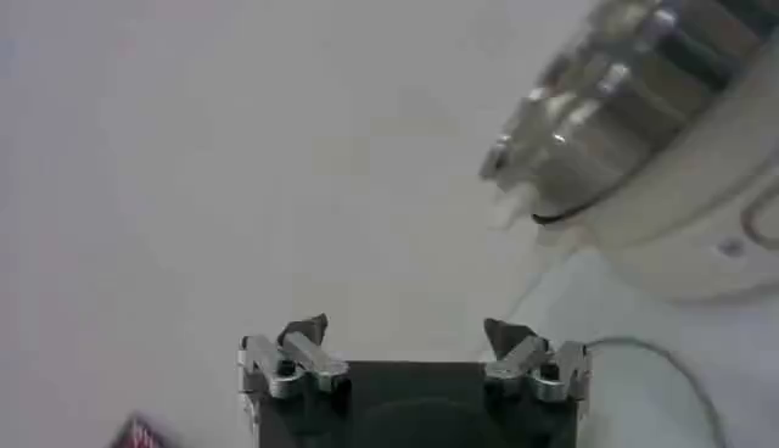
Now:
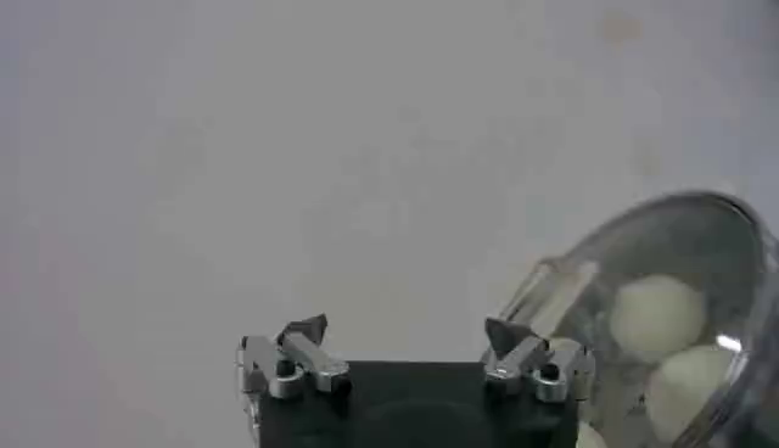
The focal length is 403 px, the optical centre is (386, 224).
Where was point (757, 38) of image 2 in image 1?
out of view
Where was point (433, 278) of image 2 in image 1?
[452, 101]
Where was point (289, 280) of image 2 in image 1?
[325, 130]
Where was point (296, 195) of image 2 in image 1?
[313, 51]
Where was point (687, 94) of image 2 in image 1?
out of view
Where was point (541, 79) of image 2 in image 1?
out of view
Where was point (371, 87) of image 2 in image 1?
out of view
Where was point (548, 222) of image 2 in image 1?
[551, 22]
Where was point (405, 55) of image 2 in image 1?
out of view
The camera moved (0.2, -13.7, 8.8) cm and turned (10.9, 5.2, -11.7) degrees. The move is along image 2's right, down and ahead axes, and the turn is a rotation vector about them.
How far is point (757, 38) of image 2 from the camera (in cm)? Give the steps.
Match in image 1: out of view, so can't triangulate
Estimated depth ≈ 63.6 cm
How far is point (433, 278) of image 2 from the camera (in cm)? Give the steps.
Match in image 1: (452, 101)
Lens distortion: small
Corrected for the turn = (452, 101) rotated by (-10.9, -5.2, 11.7) degrees = (428, 193)
Shift in y = 193 - 278 = -85 px
Pixels from centre = 193 - 224 = -31 px
Depth = (focal length * move down - pixels from centre * move ahead) / shift = (403 * (-13.7) - (-31) * 8.8) / (-85) = (-5521.1 - (-272.8)) / (-85) = -5248.3 / (-85) = 61.7 cm
